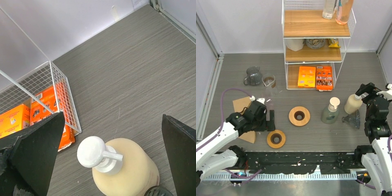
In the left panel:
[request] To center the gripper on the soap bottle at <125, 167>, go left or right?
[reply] Right
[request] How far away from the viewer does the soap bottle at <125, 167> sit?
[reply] 0.208 m
